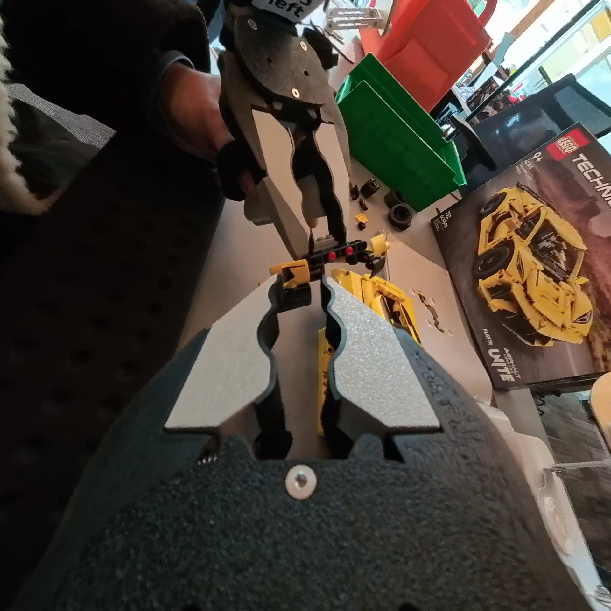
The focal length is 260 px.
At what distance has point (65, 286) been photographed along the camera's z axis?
0.152 metres

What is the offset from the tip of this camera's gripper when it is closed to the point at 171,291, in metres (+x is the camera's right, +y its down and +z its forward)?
(-0.099, 0.005, 0.039)

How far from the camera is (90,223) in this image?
173mm

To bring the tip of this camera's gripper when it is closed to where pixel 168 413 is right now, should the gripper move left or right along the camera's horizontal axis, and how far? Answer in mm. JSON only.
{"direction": "left", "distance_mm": 35}

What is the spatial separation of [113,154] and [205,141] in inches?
2.83

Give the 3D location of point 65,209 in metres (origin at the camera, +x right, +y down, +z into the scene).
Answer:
(-0.157, -0.063, 0.168)

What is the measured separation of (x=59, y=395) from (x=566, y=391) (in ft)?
9.662

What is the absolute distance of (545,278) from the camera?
16.04 inches

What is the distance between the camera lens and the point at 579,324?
0.366 m

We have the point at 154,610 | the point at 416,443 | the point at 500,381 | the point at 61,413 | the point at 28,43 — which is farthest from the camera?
the point at 500,381

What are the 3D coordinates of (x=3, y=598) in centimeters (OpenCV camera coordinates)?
(-12.0, 11.6, 10.1)

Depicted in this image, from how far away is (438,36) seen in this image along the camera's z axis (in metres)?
0.758

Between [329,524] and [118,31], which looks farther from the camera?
[118,31]

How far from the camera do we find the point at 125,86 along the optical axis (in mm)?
206

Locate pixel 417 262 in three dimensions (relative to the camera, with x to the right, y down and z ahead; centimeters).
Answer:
(20.6, -7.9, 47.1)

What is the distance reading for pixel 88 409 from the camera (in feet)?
0.453

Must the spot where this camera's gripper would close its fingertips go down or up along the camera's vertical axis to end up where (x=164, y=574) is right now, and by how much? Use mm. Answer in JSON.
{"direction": "down", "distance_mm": 56}

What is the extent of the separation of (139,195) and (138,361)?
131 millimetres

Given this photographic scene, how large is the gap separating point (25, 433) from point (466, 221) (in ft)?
2.174

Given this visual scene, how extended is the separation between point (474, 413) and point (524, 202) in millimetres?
559

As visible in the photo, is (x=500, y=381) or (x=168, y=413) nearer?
(x=168, y=413)

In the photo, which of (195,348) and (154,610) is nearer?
(154,610)

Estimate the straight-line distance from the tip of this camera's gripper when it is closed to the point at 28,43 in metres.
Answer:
0.270

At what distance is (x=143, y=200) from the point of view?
0.203m

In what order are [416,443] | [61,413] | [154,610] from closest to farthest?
1. [154,610]
2. [416,443]
3. [61,413]

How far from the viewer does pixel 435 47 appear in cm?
78.0

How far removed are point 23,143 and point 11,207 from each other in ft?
0.517
